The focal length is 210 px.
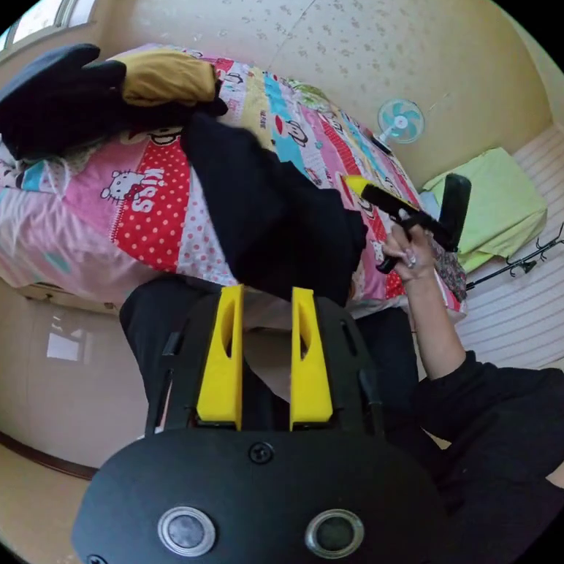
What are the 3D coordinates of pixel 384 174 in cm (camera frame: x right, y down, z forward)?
(61.1, -63.5, 104.8)

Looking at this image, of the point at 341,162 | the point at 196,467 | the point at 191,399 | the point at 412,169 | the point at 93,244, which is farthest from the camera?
the point at 412,169

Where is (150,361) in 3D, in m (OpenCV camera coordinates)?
(-0.194, 0.117, 0.251)

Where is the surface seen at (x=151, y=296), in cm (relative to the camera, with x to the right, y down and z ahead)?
(-21.7, 2.3, 30.1)

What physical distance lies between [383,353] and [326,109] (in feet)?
4.71

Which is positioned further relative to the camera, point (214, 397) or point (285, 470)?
point (214, 397)

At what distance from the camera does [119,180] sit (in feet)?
0.86

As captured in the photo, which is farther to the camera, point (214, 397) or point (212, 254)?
point (212, 254)

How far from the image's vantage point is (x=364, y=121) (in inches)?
56.90

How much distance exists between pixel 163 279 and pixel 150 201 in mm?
135

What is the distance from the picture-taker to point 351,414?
2.34 inches

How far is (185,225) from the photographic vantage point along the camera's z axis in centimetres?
30.0

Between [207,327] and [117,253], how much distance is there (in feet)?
0.93

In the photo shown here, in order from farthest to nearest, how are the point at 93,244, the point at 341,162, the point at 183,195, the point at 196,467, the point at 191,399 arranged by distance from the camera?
the point at 341,162
the point at 183,195
the point at 93,244
the point at 191,399
the point at 196,467

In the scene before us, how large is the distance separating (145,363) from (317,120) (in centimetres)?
126.7

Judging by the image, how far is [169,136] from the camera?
369 millimetres

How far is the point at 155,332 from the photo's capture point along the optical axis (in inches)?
10.64

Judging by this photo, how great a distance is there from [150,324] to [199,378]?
0.899 ft

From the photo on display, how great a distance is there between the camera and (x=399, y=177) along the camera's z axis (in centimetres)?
121.1

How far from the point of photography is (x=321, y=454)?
0.04 metres

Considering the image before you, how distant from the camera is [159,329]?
0.27 meters

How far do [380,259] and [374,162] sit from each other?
2.867 feet

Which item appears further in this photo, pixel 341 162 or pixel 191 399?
pixel 341 162
